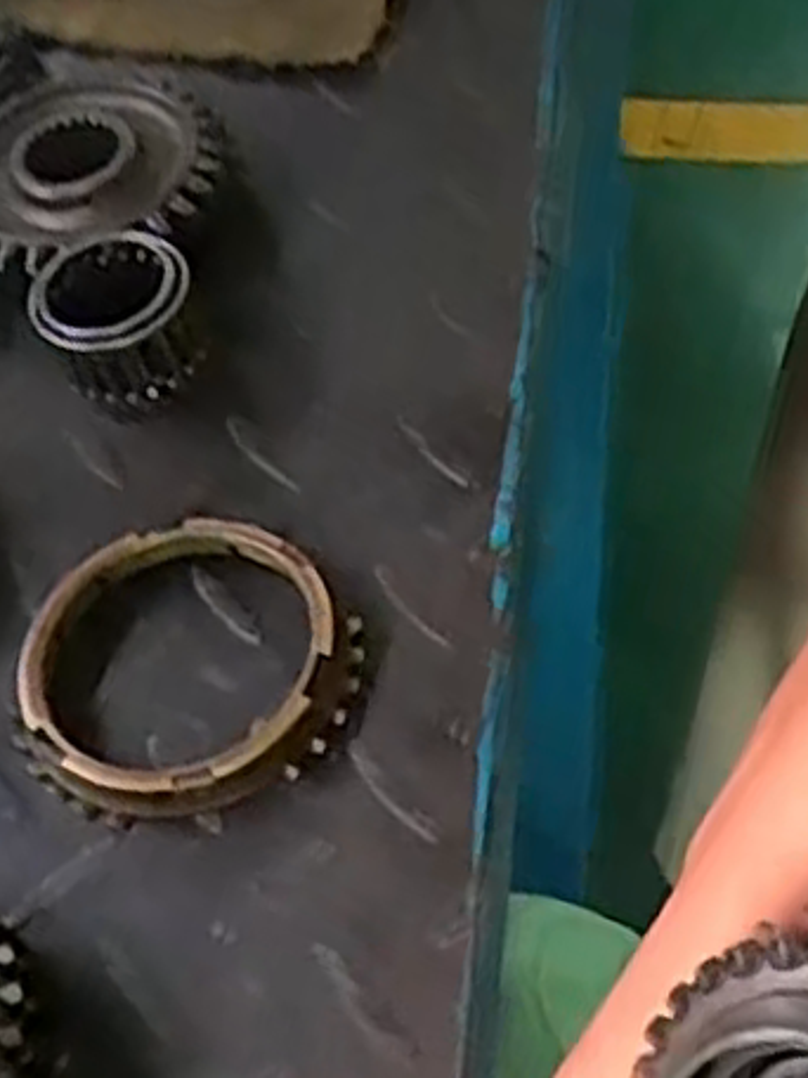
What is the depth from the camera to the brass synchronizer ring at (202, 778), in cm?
28.4
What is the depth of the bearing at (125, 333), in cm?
32.4
